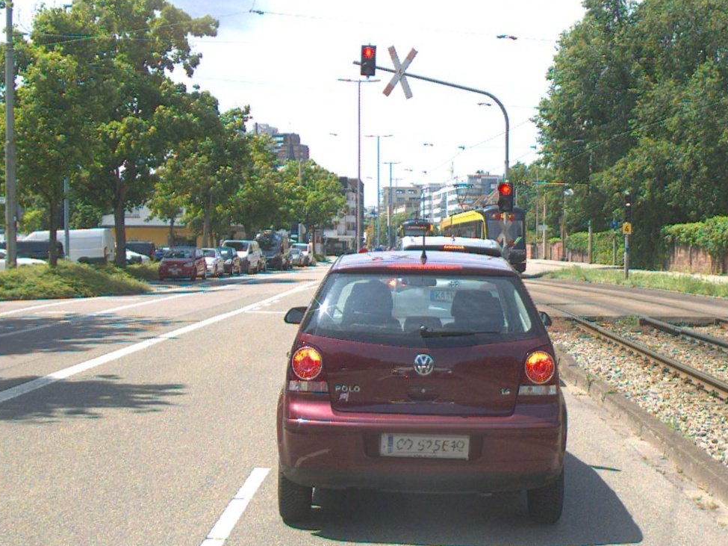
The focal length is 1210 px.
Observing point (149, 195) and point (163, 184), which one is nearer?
point (149, 195)

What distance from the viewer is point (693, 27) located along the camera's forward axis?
228 feet

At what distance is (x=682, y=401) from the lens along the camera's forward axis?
1236 cm

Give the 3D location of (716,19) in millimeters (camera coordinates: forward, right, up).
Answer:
(69417, 20630, 14197)

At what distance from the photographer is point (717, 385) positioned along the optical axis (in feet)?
43.5

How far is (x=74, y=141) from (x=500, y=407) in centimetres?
3877

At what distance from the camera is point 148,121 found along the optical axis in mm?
51107

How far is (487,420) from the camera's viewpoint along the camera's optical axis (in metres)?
6.27

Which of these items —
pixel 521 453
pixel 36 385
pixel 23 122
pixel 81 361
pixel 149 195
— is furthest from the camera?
pixel 149 195

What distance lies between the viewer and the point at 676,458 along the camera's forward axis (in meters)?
9.04

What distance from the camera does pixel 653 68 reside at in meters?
77.9

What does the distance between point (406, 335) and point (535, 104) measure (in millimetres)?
71343

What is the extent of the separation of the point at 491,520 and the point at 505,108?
2538 cm

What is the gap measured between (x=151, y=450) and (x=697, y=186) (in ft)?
202

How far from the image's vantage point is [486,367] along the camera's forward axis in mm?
6330

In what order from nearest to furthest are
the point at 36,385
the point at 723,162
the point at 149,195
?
the point at 36,385 → the point at 149,195 → the point at 723,162

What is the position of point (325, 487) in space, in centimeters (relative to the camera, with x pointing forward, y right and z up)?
(647, -20, -109)

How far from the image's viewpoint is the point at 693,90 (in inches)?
2638

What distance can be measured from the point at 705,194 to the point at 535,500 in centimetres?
6398

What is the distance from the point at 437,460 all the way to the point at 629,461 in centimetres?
311

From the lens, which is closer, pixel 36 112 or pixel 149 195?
pixel 36 112

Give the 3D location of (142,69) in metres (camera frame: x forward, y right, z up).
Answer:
(52.56, -9.54, 8.39)

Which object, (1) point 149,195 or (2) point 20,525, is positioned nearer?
(2) point 20,525
